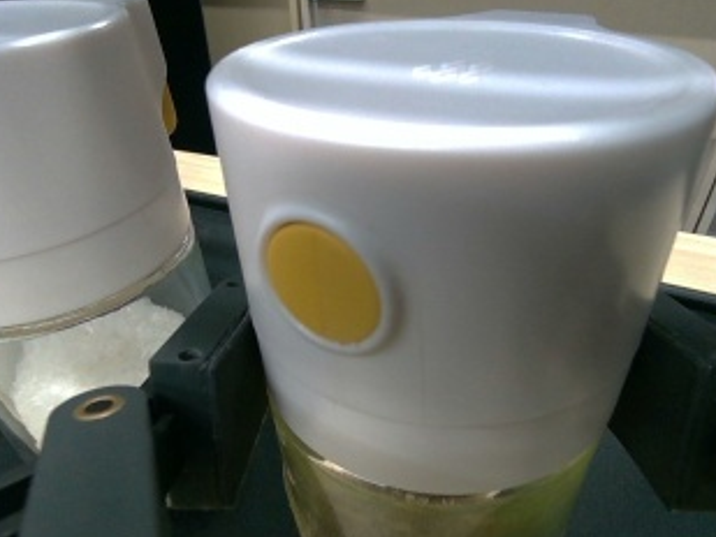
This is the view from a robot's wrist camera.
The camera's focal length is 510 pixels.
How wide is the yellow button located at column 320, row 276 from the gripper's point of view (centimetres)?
1.2 cm
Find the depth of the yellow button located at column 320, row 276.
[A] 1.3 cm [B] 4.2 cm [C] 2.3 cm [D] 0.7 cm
[B] 4.2 cm
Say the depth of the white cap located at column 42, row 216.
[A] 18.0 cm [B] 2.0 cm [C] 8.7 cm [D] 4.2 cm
[C] 8.7 cm
